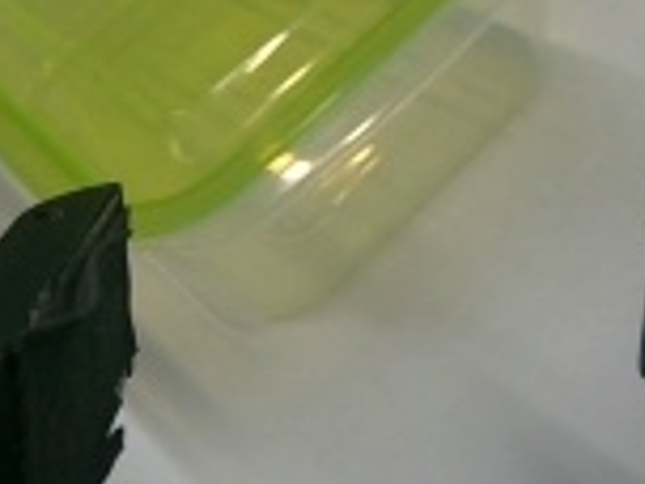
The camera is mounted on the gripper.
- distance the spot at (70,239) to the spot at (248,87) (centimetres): 14
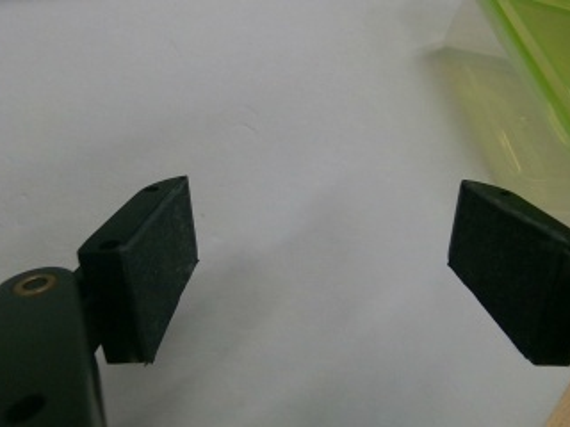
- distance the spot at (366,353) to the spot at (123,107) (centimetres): 13
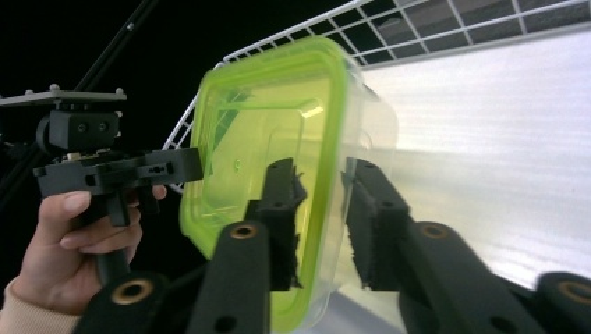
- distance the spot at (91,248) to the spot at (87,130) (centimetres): 10
